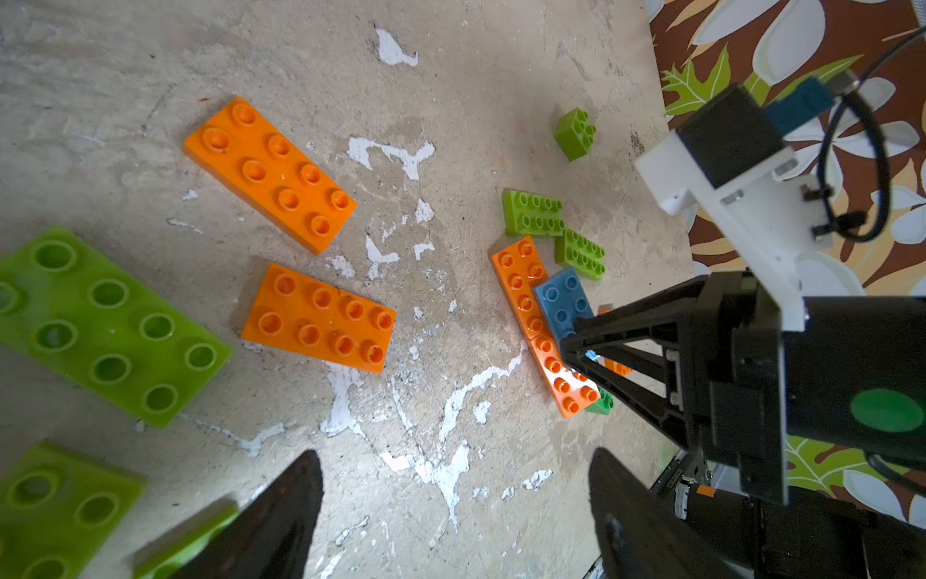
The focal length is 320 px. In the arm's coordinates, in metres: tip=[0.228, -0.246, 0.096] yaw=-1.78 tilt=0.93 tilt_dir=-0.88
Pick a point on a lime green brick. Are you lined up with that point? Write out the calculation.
Lime green brick: at (82, 318)
Where the gripper would land if lowered vertically: (347, 424)
Error right in the picture ≈ -0.092 m
Error up in the picture ≈ 0.041 m
Picture right, in the arm's axes = (cos(yaw), sin(yaw)) = (cos(-1.78), sin(-1.78)) = (-0.208, -0.978)
Picture up, in the arm's axes = (-sin(yaw), cos(yaw)) = (0.978, -0.208)
Move = error right × picture right + error up × picture up = -0.092 × (-0.208, -0.978) + 0.041 × (0.978, -0.208) = (0.059, 0.081) m
Target = tip + move = (0.228, -0.246) + (0.059, 0.081) = (0.287, -0.165) m
Length of the move = √(0.059² + 0.081²) = 0.100 m
Lined up (within 0.02 m)? 0.100 ≥ 0.02, so no
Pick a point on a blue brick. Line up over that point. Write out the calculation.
Blue brick: at (561, 294)
Where the gripper would land if lowered vertically: (347, 424)
Error right in the picture ≈ 0.127 m
Error up in the picture ≈ 0.069 m
Picture right, in the arm's axes = (cos(yaw), sin(yaw)) = (cos(-1.78), sin(-1.78)) = (-0.208, -0.978)
Picture up, in the arm's axes = (-sin(yaw), cos(yaw)) = (0.978, -0.208)
Move = error right × picture right + error up × picture up = 0.127 × (-0.208, -0.978) + 0.069 × (0.978, -0.208) = (0.041, -0.139) m
Target = tip + move = (0.228, -0.246) + (0.041, -0.139) = (0.269, -0.385) m
Length of the move = √(0.041² + (-0.139)²) = 0.145 m
Lined up before moving (within 0.02 m)? 0.145 ≥ 0.02, so no
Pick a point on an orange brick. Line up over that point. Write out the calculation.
Orange brick: at (236, 145)
Where the gripper would land if lowered vertically: (347, 424)
Error right in the picture ≈ -0.060 m
Error up in the picture ≈ 0.111 m
Picture right, in the arm's axes = (cos(yaw), sin(yaw)) = (cos(-1.78), sin(-1.78)) = (-0.208, -0.978)
Picture up, in the arm's axes = (-sin(yaw), cos(yaw)) = (0.978, -0.208)
Move = error right × picture right + error up × picture up = -0.060 × (-0.208, -0.978) + 0.111 × (0.978, -0.208) = (0.121, 0.036) m
Target = tip + move = (0.228, -0.246) + (0.121, 0.036) = (0.349, -0.210) m
Length of the move = √(0.121² + 0.036²) = 0.126 m
Lined up before moving (within 0.02 m)? 0.126 ≥ 0.02, so no
